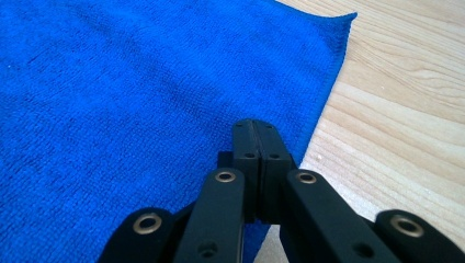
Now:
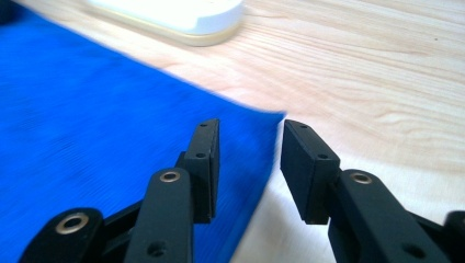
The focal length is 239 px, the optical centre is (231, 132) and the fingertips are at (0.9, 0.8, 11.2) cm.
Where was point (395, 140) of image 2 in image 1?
[426, 93]
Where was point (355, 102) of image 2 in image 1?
[391, 55]
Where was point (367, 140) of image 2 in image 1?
[400, 89]
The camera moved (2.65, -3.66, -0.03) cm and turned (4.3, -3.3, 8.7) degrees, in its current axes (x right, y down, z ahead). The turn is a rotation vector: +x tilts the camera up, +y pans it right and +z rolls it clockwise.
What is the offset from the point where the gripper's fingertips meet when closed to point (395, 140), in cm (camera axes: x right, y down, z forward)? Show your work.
Same point in image 1: (426, 93)
Lens distortion: small
Corrected for the turn = (426, 93) rotated by (-4.3, 3.3, -8.7) degrees = (440, 79)
Parallax in y = 79 - 140 = -61 px
Pixels from centre = 79 - 132 = -53 px
Depth = (focal length · move down - pixels from centre · move ahead) / parallax = (239 · (-3.66) - (-53) · (-0.03)) / (-61) = (-874.74 - 1.59) / (-61) = -876.33 / (-61) = 14.4 cm
Right of the camera = (x - centre x) · depth / focal length = (395 - 231) · 14.4 / 239 = 9.9 cm
Down from the camera = (y - centre y) · depth / focal length = (140 - 132) · 14.4 / 239 = 0.5 cm
Offset = (right, down, depth) - fingertips = (9.9, 0.5, 14.4) - (0.9, 0.8, 11.2) = (9.0, -0.3, 3.2) cm
Between the fingers? no
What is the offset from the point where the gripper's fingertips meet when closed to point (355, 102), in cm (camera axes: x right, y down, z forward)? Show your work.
Same point in image 1: (391, 55)
Lens distortion: small
Corrected for the turn = (391, 55) rotated by (-4.3, 3.3, -8.7) degrees = (395, 47)
Parallax in y = 47 - 102 = -55 px
Pixels from centre = 47 - 132 = -85 px
Depth = (focal length · move down - pixels from centre · move ahead) / parallax = (239 · (-3.66) - (-85) · (-0.03)) / (-55) = (-874.74 - 2.55) / (-55) = -877.29 / (-55) = 16.0 cm
Right of the camera = (x - centre x) · depth / focal length = (355 - 231) · 16.0 / 239 = 8.3 cm
Down from the camera = (y - centre y) · depth / focal length = (102 - 132) · 16.0 / 239 = -2.0 cm
Offset = (right, down, depth) - fingertips = (8.3, -2.0, 16.0) - (0.9, 0.8, 11.2) = (7.4, -2.8, 4.8) cm
Between the fingers? no
